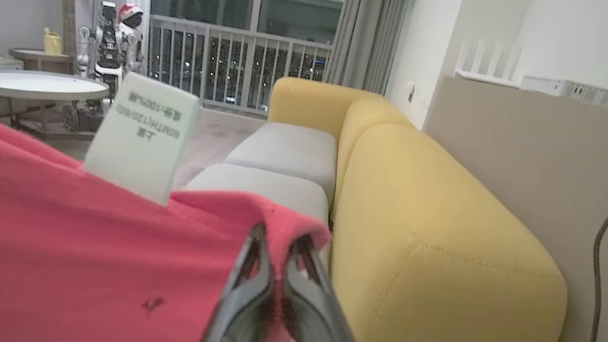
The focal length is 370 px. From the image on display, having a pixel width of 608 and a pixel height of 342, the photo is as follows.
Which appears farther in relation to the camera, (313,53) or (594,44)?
(313,53)

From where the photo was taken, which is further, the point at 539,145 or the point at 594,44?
the point at 594,44

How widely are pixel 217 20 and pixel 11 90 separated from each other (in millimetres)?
2357

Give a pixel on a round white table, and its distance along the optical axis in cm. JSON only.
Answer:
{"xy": [32, 84], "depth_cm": 202.1}

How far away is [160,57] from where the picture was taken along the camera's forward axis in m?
3.883

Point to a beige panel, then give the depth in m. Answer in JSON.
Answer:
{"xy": [543, 147], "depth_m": 0.744}

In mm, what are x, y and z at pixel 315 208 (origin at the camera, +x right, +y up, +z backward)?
(41, -137, -1371)

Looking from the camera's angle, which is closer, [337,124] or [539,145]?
[539,145]

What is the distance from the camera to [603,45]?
1177 millimetres

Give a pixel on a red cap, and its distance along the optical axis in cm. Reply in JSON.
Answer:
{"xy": [131, 10], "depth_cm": 307.5}

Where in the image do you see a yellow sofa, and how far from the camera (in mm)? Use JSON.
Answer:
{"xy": [438, 275], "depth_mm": 562}

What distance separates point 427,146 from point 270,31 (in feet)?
9.984

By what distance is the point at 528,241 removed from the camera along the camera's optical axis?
60.5 cm

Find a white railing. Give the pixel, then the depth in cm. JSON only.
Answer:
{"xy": [235, 60], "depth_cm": 384.1}

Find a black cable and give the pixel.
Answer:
(597, 266)

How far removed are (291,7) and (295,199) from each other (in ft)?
9.551

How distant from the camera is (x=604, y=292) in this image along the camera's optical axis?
525mm

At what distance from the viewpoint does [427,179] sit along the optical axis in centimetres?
81.5

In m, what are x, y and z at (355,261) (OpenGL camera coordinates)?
(0.104, -0.181, -0.763)

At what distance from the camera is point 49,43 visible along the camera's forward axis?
2.717 m

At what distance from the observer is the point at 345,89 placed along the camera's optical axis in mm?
2797

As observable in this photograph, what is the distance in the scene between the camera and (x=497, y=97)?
3.352ft

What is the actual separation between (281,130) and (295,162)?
2.306ft
